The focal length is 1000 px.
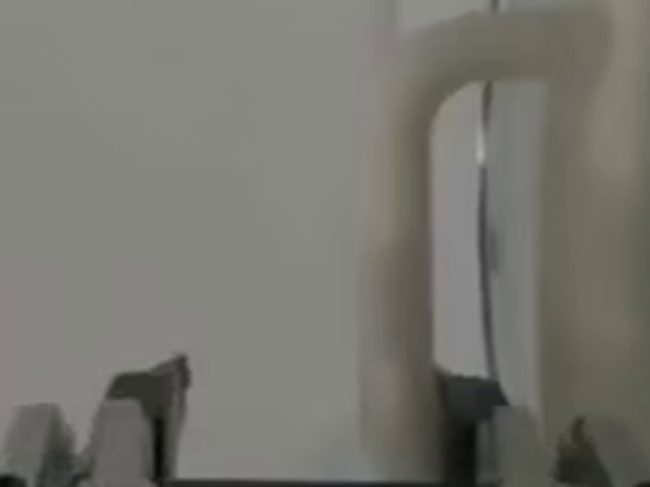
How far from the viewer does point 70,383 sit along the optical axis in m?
0.517

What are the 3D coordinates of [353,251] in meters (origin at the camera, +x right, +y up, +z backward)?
(0.014, -0.003, -0.508)

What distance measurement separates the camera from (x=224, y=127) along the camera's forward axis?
485 millimetres

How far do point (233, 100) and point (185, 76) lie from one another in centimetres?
2.6

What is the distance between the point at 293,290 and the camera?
1.686ft

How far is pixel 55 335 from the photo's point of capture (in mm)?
509

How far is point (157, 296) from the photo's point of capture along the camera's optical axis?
0.508 metres

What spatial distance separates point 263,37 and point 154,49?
53mm

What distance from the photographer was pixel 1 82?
0.467m

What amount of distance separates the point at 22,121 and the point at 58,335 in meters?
0.112

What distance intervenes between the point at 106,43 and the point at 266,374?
189 mm

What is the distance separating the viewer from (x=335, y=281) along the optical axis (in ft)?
1.685

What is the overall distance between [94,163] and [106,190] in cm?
1.5

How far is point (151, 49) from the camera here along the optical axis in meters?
0.469

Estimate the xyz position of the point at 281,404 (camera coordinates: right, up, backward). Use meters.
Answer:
(-0.024, -0.084, -0.533)

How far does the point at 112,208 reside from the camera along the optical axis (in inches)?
19.34

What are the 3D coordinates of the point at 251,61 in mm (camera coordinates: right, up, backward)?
(-36, 88, -476)
